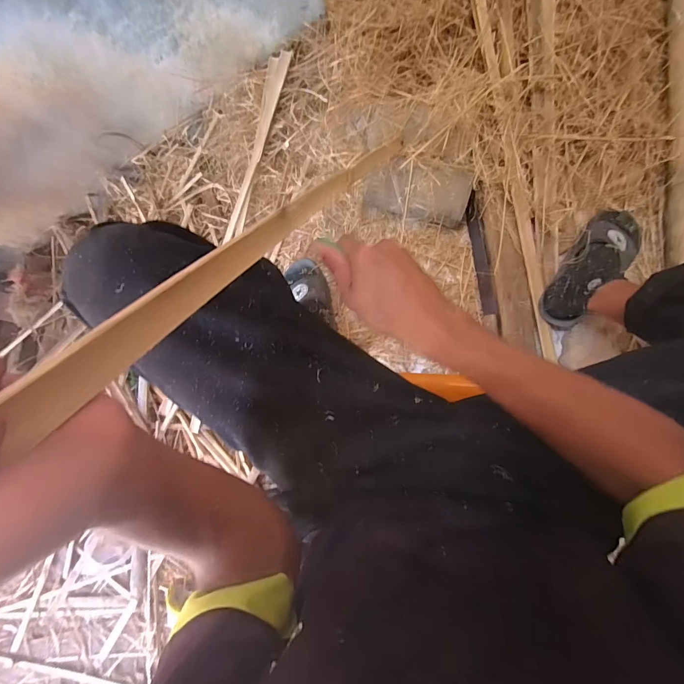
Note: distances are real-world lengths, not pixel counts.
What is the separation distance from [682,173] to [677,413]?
570 mm

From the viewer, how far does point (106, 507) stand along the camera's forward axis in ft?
0.526

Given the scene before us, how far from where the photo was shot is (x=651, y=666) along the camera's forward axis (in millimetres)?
184

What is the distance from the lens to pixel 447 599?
257 mm

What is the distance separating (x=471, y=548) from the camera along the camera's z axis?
0.993ft

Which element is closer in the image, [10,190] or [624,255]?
[624,255]

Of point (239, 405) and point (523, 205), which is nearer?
point (239, 405)

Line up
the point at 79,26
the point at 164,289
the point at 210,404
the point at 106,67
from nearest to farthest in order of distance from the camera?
the point at 164,289
the point at 210,404
the point at 79,26
the point at 106,67

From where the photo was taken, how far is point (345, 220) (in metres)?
0.771

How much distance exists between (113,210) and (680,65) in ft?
3.905

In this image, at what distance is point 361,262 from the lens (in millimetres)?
301

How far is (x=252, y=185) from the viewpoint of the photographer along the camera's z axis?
2.603ft

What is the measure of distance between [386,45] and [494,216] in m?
0.426

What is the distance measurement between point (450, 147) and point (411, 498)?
62.0cm

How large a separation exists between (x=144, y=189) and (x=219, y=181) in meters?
0.177

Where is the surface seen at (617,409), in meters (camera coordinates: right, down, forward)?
(0.202, 0.049, 0.267)

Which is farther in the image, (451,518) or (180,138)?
(180,138)

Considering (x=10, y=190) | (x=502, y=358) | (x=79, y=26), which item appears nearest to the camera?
(x=502, y=358)

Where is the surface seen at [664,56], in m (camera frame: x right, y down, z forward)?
(0.606, -0.538, 0.645)

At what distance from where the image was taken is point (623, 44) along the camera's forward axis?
65.8 cm

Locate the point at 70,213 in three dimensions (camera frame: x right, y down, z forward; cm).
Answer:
(-65.2, -31.1, 87.5)

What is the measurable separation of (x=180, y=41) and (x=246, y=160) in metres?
0.228

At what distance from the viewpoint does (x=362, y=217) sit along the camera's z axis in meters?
0.770
